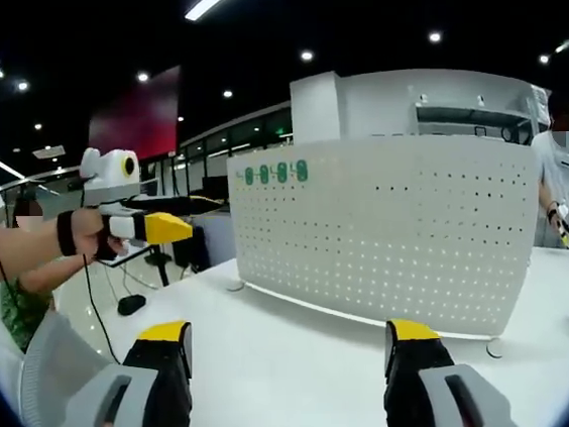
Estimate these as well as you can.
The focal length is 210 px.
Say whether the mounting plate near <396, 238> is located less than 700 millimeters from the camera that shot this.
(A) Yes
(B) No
(A) Yes
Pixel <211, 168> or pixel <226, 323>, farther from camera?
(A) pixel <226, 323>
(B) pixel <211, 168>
(B) pixel <211, 168>
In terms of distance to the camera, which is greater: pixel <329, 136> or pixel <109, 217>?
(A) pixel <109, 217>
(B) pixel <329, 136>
(B) pixel <329, 136>
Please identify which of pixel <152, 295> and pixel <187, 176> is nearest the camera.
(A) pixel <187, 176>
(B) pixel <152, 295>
(B) pixel <152, 295>
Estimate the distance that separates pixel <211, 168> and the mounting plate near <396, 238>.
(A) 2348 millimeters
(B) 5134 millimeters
(B) 5134 millimeters
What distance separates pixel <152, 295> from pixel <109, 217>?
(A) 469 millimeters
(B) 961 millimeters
(A) 469 millimeters
